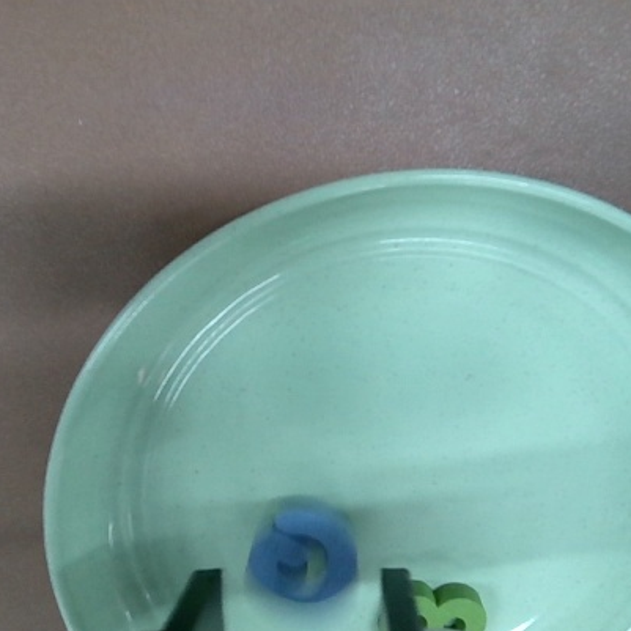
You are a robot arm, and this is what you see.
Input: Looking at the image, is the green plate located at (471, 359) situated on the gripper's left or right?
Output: right
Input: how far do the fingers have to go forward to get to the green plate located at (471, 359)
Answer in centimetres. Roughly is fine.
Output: 1
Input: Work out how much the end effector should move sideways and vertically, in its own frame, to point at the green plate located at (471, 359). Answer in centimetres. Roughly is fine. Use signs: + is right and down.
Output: [5, -6]
